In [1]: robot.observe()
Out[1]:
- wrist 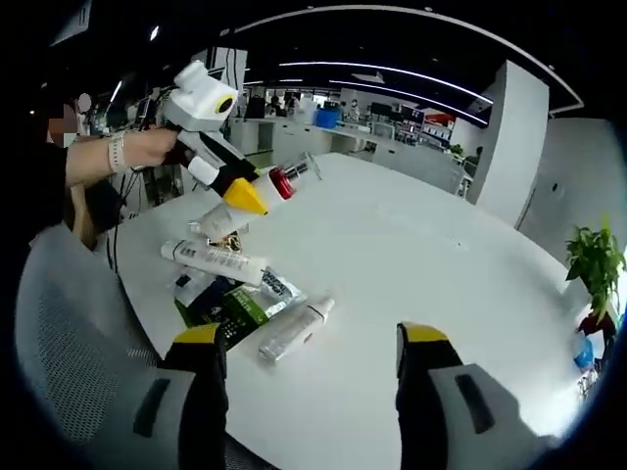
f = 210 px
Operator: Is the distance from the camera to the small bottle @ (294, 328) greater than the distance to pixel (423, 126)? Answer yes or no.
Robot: no
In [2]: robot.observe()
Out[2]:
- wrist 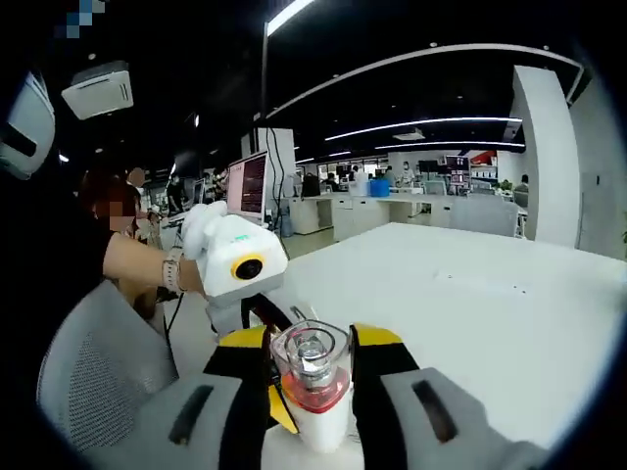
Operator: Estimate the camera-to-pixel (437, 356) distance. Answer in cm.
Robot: I'd estimate 22.3cm.
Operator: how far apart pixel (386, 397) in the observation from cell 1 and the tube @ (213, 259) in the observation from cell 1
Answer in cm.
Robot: Around 29.9cm.
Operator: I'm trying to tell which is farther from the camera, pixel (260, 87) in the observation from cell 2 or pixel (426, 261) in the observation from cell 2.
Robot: That's pixel (426, 261) in the observation from cell 2.
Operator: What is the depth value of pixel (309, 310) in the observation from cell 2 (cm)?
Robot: Around 18.2cm.
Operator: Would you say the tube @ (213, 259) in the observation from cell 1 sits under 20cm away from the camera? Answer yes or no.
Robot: no
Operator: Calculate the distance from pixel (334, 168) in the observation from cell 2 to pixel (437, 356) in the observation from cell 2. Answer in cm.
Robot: roughly 524.9cm
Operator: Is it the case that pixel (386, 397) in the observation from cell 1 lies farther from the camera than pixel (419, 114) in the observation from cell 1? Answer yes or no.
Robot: no
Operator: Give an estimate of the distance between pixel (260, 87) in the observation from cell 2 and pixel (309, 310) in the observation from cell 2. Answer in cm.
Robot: 51.2cm
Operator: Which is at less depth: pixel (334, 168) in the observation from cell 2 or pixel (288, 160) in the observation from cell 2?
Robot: I'd say pixel (288, 160) in the observation from cell 2.
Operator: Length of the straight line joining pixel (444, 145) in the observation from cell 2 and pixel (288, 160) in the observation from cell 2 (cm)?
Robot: About 413.0cm, straight-line.
